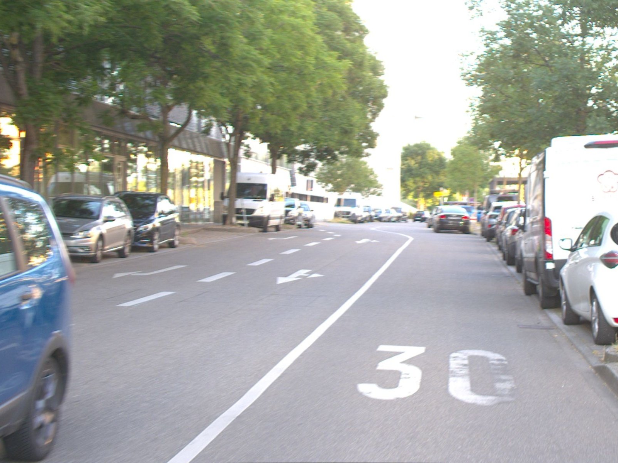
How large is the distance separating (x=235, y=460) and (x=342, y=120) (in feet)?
147

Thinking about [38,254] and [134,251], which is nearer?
[38,254]

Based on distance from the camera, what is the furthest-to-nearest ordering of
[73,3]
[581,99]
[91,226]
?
[91,226]
[581,99]
[73,3]

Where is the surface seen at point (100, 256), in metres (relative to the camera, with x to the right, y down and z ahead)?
(-4.55, 0.54, 28.95)

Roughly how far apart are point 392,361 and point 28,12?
5494 mm

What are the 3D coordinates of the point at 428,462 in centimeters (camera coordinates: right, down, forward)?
(76, 145, 840)

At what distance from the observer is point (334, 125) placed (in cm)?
5244

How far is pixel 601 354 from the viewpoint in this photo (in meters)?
14.8

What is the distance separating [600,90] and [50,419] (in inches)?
706

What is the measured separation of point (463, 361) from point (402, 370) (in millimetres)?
1239

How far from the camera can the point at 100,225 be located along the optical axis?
29426mm

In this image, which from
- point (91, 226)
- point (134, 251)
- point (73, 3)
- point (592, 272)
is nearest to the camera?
point (73, 3)

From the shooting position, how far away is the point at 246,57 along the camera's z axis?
28712 mm

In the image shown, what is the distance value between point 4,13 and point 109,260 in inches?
563

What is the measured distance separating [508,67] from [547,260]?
568 centimetres

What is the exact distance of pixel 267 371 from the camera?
495 inches

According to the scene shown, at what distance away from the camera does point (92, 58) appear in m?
29.1

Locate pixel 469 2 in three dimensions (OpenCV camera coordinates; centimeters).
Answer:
(321, -456, 2649)

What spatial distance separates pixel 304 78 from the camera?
1530 inches

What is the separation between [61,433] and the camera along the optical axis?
7694 millimetres

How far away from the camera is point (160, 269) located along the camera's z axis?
2980 cm

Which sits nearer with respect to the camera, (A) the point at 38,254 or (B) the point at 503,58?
(A) the point at 38,254

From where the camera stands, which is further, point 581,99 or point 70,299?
point 581,99
